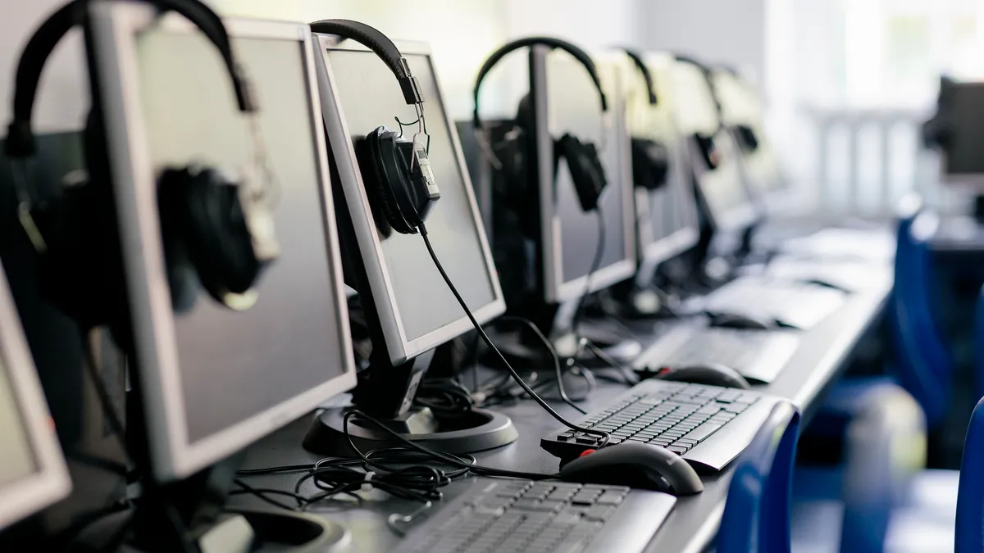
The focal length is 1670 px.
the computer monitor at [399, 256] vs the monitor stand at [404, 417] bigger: the computer monitor
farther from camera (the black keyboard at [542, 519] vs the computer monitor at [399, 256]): the computer monitor
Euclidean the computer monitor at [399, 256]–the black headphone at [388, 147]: 0.10 meters
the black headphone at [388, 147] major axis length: 0.20 meters
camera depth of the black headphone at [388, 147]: 1.55 meters
